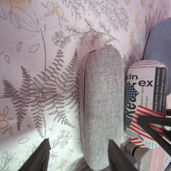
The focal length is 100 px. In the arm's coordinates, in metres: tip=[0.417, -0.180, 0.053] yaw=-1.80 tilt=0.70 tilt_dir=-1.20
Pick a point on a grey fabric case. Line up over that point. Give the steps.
Grey fabric case: pixel (102, 103)
Where the gripper would land: (64, 125)
Error right in the image ≈ 0.037 m
Error up in the image ≈ 0.029 m
Image right, in the arm's axes = (cos(yaw), sin(yaw)) = (cos(-1.80), sin(-1.80)) = (-0.227, -0.974)
Image up, in the arm's axes = (-sin(yaw), cos(yaw)) = (0.974, -0.227)
Move = error right × image right + error up × image up = 0.037 × (-0.227, -0.974) + 0.029 × (0.974, -0.227) = (0.020, -0.043) m
New position = tip + move = (0.417, -0.180) + (0.020, -0.043) = (0.437, -0.223) m
Length of the move = √(0.020² + (-0.043)²) = 0.047 m
Lined up before moving (within 0.02 m)? 0.047 ≥ 0.02, so no
